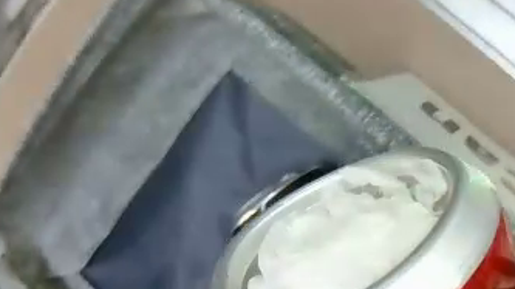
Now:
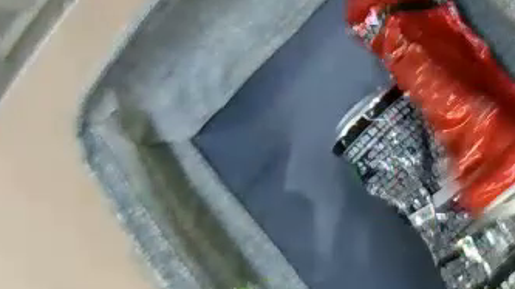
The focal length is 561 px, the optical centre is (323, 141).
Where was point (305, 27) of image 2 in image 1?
[172, 151]
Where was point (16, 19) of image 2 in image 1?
out of view
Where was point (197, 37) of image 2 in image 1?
[71, 173]
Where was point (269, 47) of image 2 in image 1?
[141, 174]
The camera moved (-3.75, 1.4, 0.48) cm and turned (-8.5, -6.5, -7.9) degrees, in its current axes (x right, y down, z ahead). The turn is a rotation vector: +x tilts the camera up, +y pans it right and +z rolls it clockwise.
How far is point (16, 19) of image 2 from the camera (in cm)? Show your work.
In image 1: out of view, so can't triangulate
Depth by eye ≈ 145.7 cm
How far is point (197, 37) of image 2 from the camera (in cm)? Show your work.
In image 1: (71, 173)
Lens distortion: too large to triangulate
Depth by eye ≈ 31.3 cm
